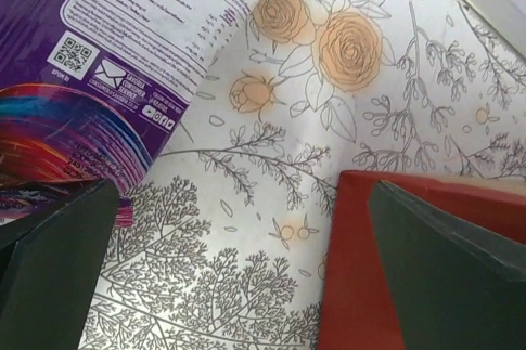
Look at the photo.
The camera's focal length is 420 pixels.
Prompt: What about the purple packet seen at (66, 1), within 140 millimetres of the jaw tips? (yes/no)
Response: Yes.

